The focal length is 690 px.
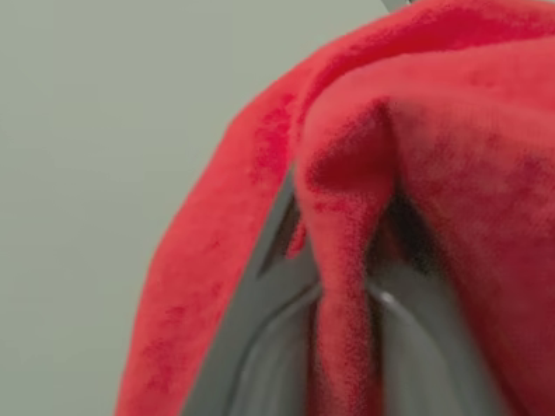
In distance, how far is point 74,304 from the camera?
0.539 meters

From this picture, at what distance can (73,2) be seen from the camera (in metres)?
0.521

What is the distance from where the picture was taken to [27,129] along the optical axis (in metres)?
0.510

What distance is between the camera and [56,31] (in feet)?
1.692

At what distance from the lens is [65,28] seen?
1.704 feet

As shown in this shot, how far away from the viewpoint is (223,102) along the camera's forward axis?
60.0cm

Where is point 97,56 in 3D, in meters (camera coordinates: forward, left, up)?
(0.536, 0.141, 0.120)

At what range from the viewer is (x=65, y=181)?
529mm

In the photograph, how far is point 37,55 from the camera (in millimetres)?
509

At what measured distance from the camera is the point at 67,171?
529 millimetres
